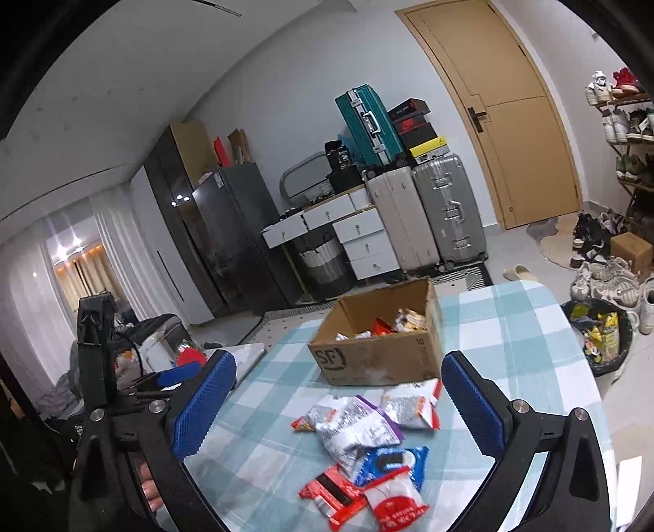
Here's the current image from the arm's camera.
> Pixel (243, 124) is how far from the camera in m? Just the number.
2.08
> What's the depth of the box @ (380, 352) in this frame in m? Just the number.
0.34
> Work out how far pixel (122, 265) is from the camera's viewpoint. (in m) Just the number.
2.41
> Compute the depth of pixel (227, 249) in camera coordinates. (in m) Just the number.
2.23
